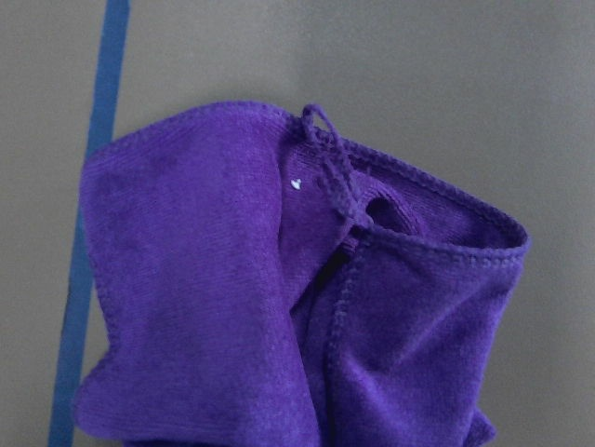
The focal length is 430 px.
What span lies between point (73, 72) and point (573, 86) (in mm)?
200

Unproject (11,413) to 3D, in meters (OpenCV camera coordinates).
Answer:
(-0.118, 0.079, 0.175)

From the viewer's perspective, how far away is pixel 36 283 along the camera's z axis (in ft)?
0.57

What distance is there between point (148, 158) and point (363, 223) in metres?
0.08

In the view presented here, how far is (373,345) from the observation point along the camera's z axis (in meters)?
0.15

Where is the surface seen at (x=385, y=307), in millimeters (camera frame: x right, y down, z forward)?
(31, 30, 151)

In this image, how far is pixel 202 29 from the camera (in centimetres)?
17.2

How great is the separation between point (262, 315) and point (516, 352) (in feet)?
0.35

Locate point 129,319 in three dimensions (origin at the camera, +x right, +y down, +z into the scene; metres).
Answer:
(-0.063, 0.037, 0.161)

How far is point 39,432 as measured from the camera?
0.17 m

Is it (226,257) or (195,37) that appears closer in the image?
(226,257)

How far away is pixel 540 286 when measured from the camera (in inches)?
6.81

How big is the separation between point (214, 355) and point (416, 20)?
0.15 meters

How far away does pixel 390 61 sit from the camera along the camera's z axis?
0.563 feet

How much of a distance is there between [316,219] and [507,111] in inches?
3.50

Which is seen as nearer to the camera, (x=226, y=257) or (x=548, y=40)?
(x=226, y=257)

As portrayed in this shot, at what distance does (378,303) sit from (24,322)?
0.14 meters

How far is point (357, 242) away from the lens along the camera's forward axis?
0.16 metres

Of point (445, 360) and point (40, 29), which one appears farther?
point (40, 29)

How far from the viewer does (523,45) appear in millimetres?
171

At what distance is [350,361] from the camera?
151mm
